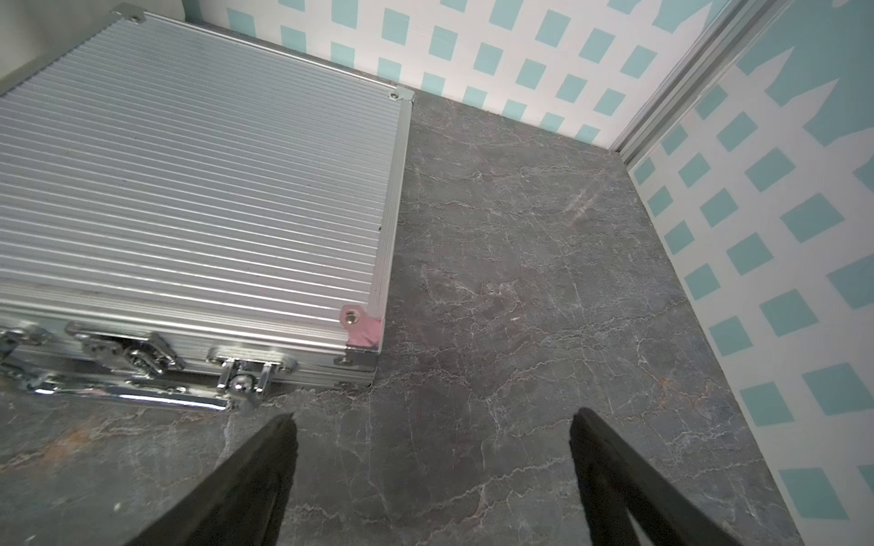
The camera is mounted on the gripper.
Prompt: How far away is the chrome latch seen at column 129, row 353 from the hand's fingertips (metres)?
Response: roughly 0.13 m

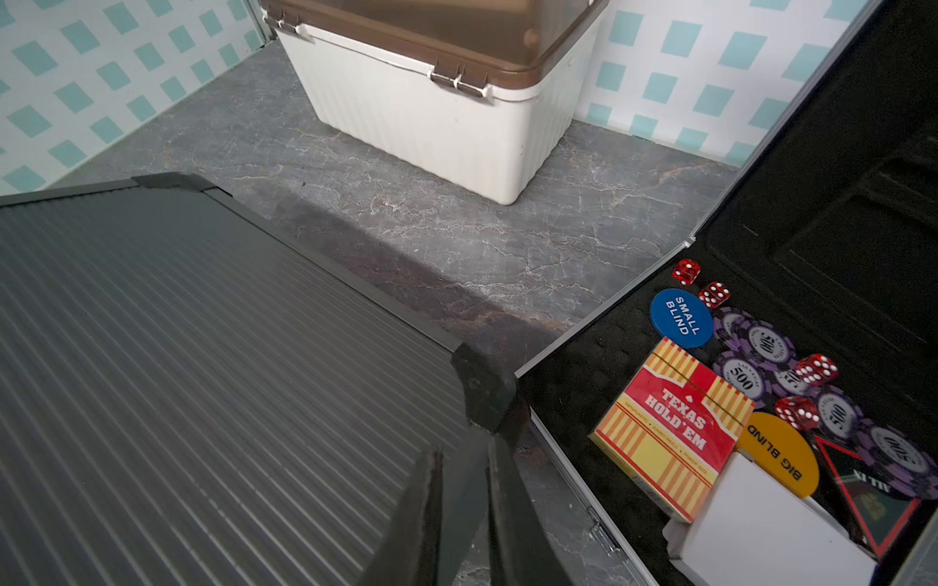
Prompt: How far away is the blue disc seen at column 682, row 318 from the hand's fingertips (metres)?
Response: roughly 0.26 m

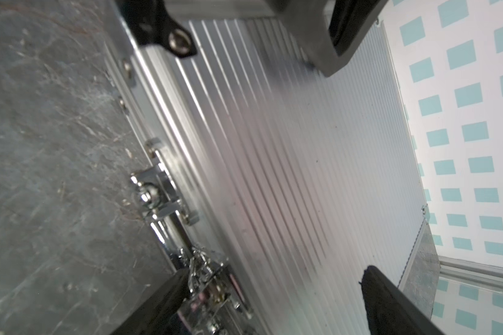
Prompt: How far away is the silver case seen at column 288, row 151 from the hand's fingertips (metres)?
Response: roughly 0.06 m

